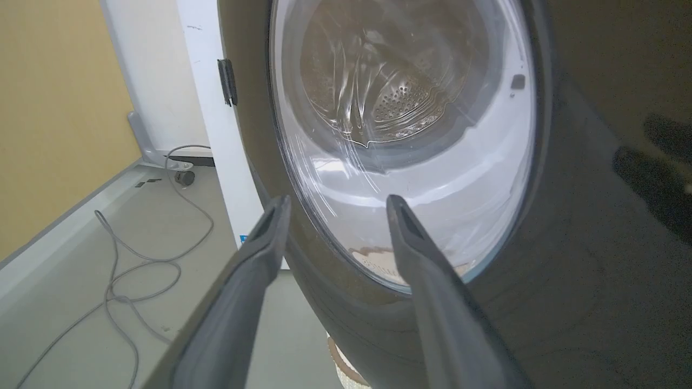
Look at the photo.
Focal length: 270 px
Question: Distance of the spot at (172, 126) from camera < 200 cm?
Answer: yes

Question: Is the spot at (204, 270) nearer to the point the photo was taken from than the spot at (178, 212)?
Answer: yes

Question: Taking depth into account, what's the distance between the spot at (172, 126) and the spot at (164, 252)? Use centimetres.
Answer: 52.0

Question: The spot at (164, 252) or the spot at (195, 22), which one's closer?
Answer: spot at (195, 22)

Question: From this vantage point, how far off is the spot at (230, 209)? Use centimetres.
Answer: 54.5

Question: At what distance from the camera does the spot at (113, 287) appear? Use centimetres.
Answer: 62.9

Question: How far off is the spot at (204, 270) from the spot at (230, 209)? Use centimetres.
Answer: 24.7

